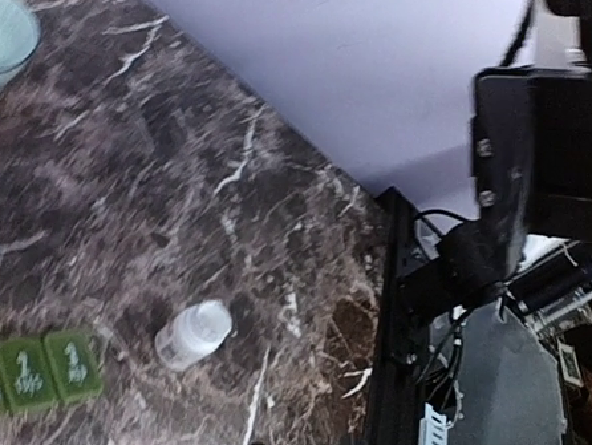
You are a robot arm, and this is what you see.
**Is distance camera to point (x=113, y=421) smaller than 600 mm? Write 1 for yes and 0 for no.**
1

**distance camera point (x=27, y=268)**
260 mm

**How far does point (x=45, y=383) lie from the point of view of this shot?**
212 mm

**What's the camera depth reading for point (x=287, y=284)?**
422 mm

